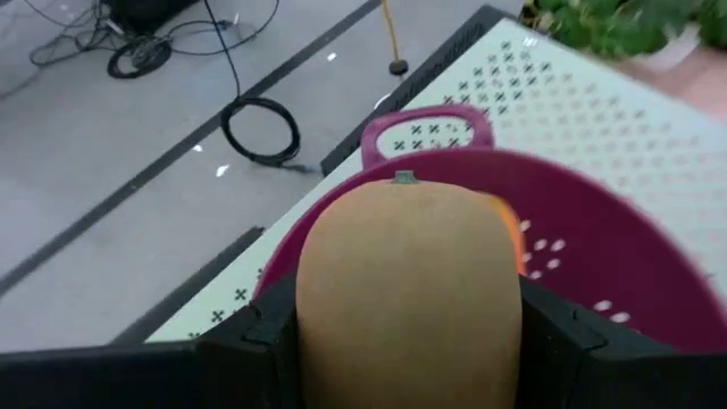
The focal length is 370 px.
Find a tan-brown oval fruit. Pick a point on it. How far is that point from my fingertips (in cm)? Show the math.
Where the fingertips would meet: at (400, 272), depth: about 11.0 cm
Tan-brown oval fruit: at (407, 297), depth: about 7.2 cm
Ahead = object depth - fingertip depth = 7.2 - 11.0 = -3.8 cm
Right of the fingertips: about -0.2 cm
Down from the fingertips: about -0.2 cm
Straight-line distance = sqrt(ahead^2 + right^2 + down^2) = sqrt((-3.8)^2 + (-0.2)^2 + (-0.2)^2) = 3.8 cm
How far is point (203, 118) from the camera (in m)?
1.593
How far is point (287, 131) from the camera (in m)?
1.496
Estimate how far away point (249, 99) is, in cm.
126.7
